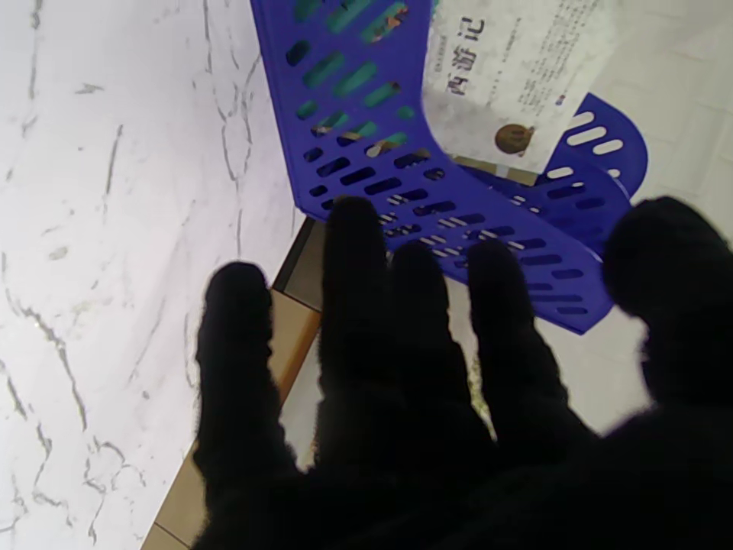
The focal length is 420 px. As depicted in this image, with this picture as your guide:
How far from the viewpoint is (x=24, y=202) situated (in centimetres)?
20.9

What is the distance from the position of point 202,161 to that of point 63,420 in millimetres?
210

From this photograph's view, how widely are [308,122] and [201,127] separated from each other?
81mm

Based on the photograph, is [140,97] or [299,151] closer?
[140,97]

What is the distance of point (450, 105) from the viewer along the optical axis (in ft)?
0.950

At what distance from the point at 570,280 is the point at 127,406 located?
38.0 cm

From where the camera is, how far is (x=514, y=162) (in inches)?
12.17

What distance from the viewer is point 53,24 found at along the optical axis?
187 mm

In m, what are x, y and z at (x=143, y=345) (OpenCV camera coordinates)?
(-0.184, 0.059, 0.354)

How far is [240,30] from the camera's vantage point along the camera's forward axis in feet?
0.983

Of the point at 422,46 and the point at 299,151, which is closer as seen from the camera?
the point at 422,46

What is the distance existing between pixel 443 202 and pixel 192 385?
343 mm

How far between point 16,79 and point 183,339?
0.268m

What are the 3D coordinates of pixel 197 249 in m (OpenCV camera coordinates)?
(-0.146, -0.022, 0.368)

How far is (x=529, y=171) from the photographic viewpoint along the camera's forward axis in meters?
0.313

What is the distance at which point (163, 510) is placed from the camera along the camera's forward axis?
561 mm

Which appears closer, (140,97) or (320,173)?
(140,97)

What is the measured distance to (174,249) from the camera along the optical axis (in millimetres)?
338

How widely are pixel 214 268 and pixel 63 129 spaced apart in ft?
0.683

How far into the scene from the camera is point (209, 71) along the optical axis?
0.290 meters

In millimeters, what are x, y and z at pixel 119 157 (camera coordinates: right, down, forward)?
(-145, -69, 251)
